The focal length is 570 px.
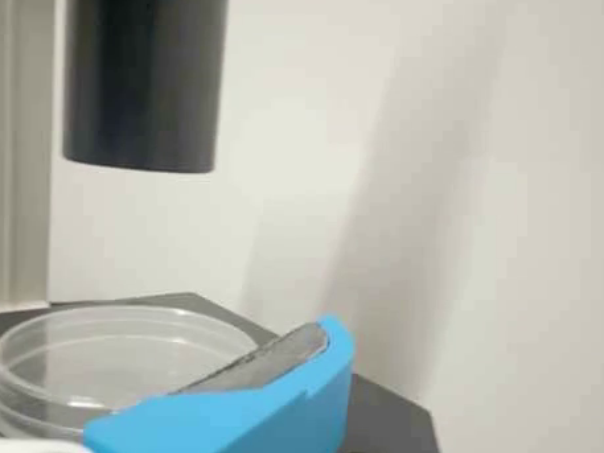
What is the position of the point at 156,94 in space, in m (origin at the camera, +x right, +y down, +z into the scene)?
(-0.038, -0.034, 0.150)

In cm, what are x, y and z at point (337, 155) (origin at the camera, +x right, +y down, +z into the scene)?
(2.4, -4.8, 39.9)

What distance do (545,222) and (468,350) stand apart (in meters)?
0.084

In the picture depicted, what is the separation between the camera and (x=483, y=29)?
0.321 m

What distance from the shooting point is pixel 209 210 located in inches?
20.45

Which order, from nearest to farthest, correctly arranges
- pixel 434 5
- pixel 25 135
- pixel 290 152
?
pixel 25 135 < pixel 434 5 < pixel 290 152

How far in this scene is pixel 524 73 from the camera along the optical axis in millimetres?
305

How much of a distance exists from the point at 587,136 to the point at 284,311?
0.798 feet

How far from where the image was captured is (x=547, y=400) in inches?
11.95

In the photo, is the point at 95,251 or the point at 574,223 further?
the point at 95,251

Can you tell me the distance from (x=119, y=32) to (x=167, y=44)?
0.039 ft

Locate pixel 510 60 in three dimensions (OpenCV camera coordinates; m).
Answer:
(0.105, -0.084, 0.310)

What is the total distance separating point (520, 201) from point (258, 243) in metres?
0.219

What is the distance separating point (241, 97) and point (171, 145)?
327 mm

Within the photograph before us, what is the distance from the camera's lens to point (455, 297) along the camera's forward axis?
1.098 feet

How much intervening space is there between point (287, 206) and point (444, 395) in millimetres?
177

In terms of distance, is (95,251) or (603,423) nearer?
(603,423)

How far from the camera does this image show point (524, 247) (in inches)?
11.94

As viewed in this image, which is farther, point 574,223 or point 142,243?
point 142,243

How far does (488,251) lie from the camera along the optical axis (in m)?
0.318

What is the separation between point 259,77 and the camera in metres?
0.451

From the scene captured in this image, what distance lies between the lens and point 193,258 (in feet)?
1.767

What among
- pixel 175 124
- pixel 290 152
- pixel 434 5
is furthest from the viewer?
pixel 290 152
